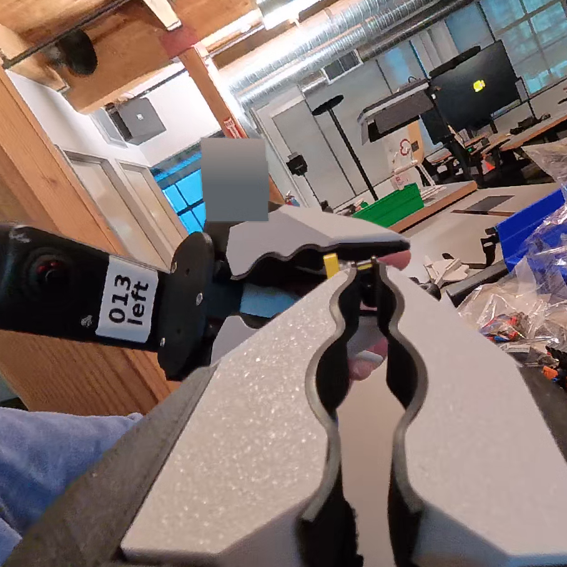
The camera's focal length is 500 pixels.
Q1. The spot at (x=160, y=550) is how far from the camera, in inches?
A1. approximately 2.6 inches

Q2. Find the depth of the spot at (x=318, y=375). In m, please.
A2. approximately 0.094 metres

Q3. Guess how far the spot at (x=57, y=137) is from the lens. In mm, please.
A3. approximately 4732 millimetres

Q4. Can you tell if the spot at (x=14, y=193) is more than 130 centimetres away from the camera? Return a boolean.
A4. false

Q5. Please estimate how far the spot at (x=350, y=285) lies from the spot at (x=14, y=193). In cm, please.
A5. approximately 67.1 centimetres

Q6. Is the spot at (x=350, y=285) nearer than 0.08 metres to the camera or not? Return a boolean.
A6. false

